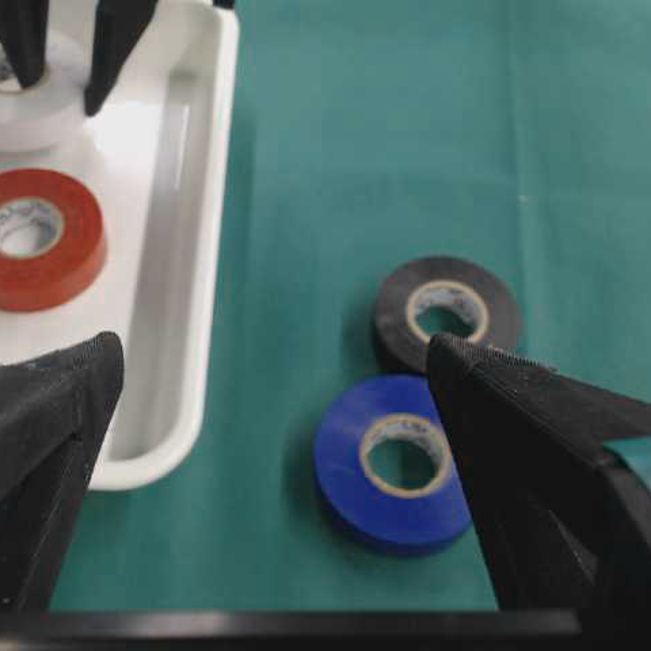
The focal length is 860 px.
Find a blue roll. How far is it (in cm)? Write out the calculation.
Location: (391, 518)
Edge pixels: (358, 386), (412, 554)
Size in the image = sqrt((412 - 358)^2 + (554 - 386)^2) = 176 px
Real size: about 7.4 cm
Distance from the camera = focal length * real size / size in the image = 860 * 7.4 / 176 = 36.2 cm
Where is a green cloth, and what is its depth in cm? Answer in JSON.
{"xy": [526, 139], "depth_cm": 48.3}
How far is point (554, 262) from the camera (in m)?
0.437
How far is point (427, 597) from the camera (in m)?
0.346
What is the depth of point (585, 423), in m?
0.109
